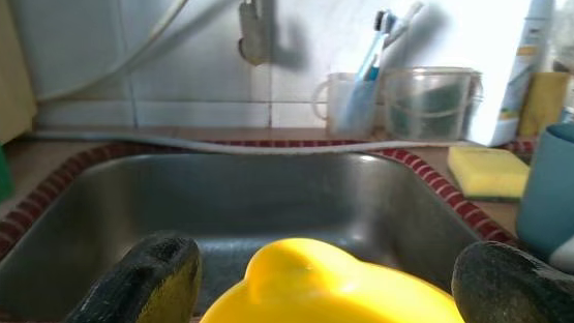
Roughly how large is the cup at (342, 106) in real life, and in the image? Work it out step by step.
Actual span: about 8.4 cm
Edges: (339, 136), (346, 73)
Span in the image = sqrt((346 - 339)^2 + (136 - 73)^2) = 63 px
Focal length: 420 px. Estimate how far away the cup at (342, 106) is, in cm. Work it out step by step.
Distance from the camera = focal length * actual span / span in the image = 420 * 8.4 / 63 = 56.0 cm
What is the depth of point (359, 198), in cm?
58.0
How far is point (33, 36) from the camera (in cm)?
52.3
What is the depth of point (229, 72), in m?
0.577
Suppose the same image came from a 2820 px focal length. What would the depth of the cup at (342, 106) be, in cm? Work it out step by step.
Distance from the camera = focal length * actual span / span in the image = 2820 * 8.4 / 63 = 376.0 cm
